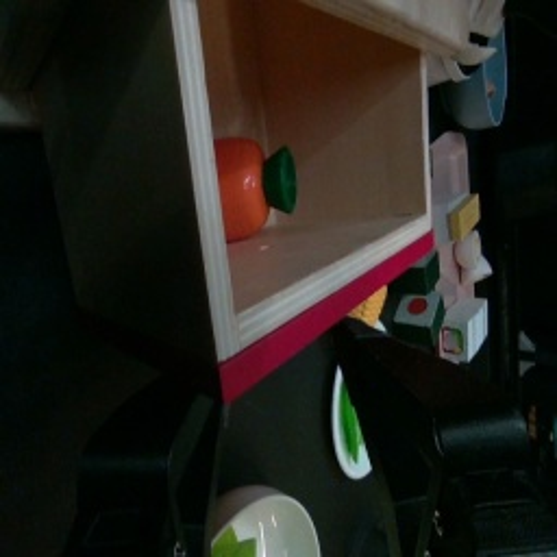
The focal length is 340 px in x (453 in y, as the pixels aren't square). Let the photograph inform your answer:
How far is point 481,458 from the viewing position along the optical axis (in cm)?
7.3

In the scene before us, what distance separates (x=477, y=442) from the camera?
0.073m

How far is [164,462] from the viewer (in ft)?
0.225

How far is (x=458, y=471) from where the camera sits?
73 millimetres

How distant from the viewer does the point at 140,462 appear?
6.9 centimetres

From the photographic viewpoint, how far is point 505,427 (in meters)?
0.074

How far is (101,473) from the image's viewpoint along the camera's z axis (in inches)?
2.67

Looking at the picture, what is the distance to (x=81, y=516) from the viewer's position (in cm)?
6.7

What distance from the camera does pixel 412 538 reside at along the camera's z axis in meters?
0.099
